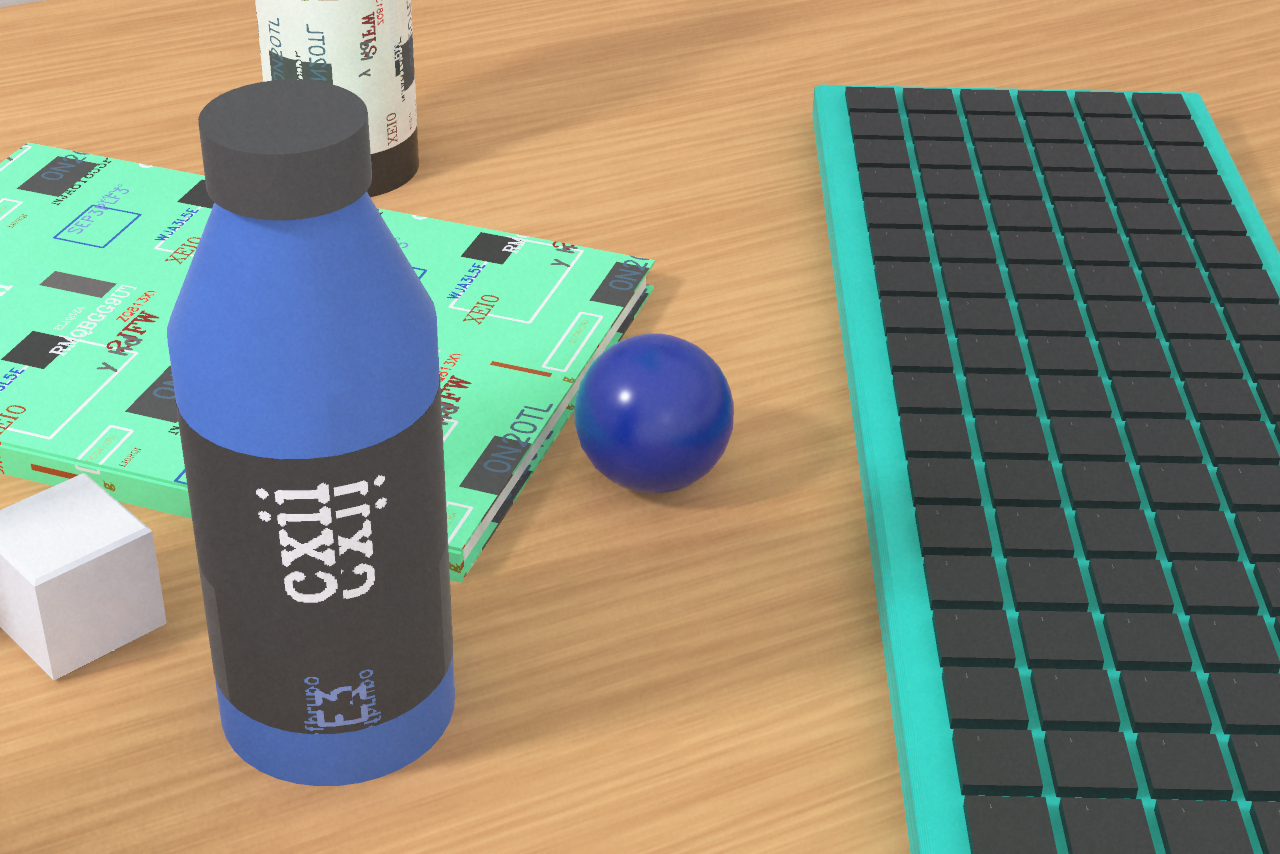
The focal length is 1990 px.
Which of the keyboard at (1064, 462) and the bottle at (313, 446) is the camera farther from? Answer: keyboard
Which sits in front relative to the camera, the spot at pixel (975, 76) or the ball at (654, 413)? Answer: ball at (654, 413)
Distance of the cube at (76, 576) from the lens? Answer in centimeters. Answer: 43
